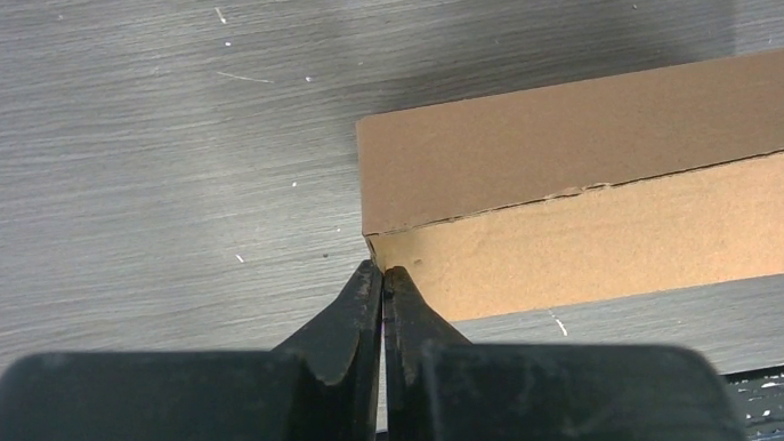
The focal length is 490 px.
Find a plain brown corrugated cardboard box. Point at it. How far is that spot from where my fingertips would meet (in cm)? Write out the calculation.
Where the fingertips would meet: at (380, 272), depth ~ 14.9 cm
Plain brown corrugated cardboard box: at (676, 176), depth ~ 16.2 cm
Ahead = object depth - fingertip depth = 16.2 - 14.9 = 1.3 cm
Right of the fingertips ~ 9.8 cm
Down from the fingertips ~ -3.0 cm
Total distance = sqrt(ahead**2 + right**2 + down**2) = sqrt(1.3**2 + 9.8**2 + (-3.0)**2) = 10.3 cm
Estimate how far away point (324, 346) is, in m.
0.082
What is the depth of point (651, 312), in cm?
39.7
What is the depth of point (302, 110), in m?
0.336
